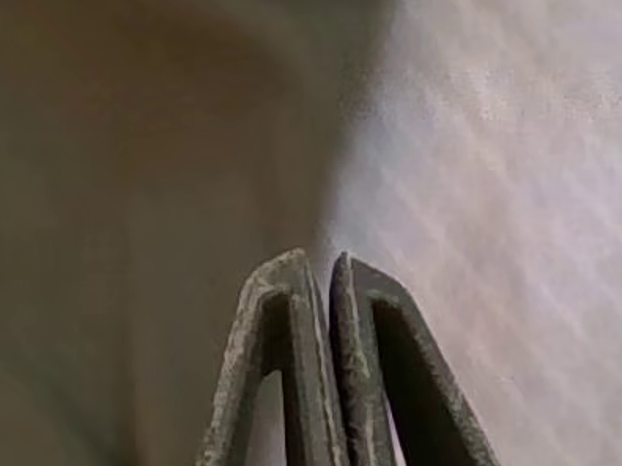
please estimate depth for the point at 367,24 186 millimeters
From this vantage point, how far off is the point at 150,443? 174 millimeters
Tell me the distance from the viewpoint to the point at 186,238. 175 millimeters
Need depth of the point at 10,284 from the camera. 182 millimeters
